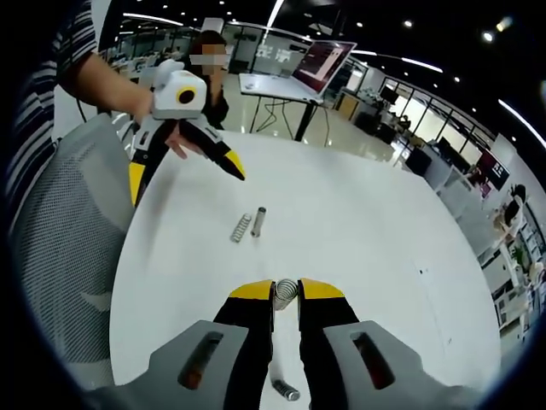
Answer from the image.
Checking the spring located at (287,291) against the surface at (395,142), the one with less depth is the spring located at (287,291).
Looking through the camera, the surface at (396,251) is about 34.0 cm away.
The surface at (408,125) appears at a camera distance of 393.6 cm.
The surface at (384,219) lies at roughly 41.3 cm from the camera.
The vector from the spring located at (287,291) to the surface at (384,219) has a length of 39.9 cm.
Of the surface at (384,316) and the surface at (165,199), the shallower in depth is the surface at (384,316).
